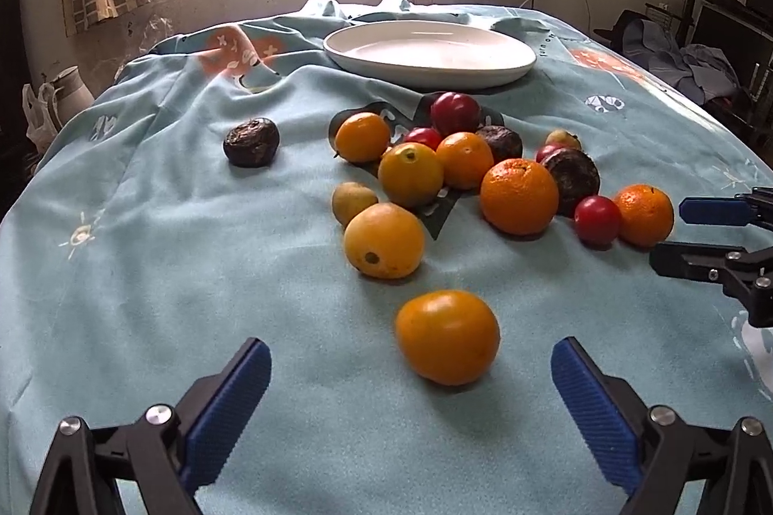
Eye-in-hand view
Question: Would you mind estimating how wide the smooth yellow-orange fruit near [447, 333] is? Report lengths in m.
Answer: 0.038 metres

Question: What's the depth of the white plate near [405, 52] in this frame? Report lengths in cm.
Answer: 42.5 centimetres

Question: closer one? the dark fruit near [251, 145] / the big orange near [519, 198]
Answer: the big orange

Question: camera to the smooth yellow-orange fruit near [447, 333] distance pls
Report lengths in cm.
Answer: 12.6 centimetres

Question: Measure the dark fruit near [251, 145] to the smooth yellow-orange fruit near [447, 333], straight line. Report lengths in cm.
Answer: 19.7 centimetres

